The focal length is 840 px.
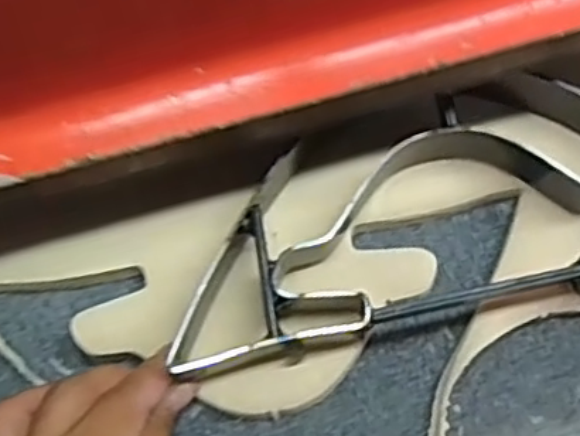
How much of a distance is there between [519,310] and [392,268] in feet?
0.198

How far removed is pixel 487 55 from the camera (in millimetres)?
338

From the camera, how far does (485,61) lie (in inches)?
13.63

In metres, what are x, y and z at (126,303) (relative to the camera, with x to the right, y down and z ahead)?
(-0.074, 0.039, 0.379)

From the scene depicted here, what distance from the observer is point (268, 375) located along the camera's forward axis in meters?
0.368

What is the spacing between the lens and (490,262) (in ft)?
1.304

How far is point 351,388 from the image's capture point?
379 millimetres

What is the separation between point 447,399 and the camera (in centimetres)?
36.6

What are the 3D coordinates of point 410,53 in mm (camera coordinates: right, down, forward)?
(48, -65, 335)

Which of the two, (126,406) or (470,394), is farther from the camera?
(470,394)

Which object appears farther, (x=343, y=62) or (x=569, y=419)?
(x=569, y=419)

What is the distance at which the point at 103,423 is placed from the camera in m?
0.319

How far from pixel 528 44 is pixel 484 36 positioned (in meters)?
0.018

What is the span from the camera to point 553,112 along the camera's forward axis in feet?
1.309

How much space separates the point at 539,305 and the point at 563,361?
0.029 metres

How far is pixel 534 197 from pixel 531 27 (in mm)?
90

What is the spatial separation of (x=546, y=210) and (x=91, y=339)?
0.717ft

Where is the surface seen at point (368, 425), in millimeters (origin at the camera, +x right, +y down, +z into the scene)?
(35, 93, 372)

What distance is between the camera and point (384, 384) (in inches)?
14.91

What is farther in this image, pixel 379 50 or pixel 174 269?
pixel 174 269

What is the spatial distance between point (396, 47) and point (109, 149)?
0.119 metres
